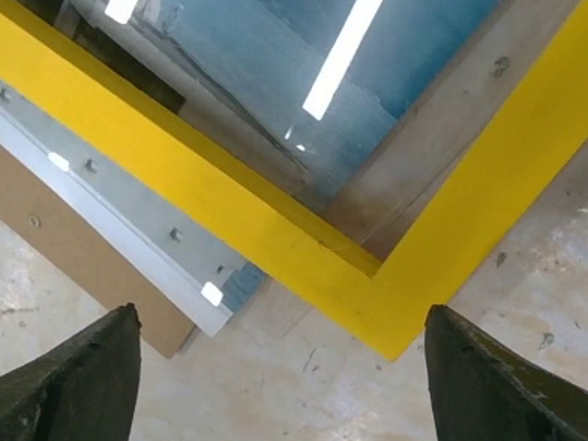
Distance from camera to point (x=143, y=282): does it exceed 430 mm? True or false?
False.
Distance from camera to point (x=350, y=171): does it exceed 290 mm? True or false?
False.
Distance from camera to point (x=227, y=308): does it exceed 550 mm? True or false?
False.
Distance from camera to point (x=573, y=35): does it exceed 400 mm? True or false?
False.
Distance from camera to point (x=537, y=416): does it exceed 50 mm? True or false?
True.
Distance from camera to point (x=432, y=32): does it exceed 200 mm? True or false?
False.
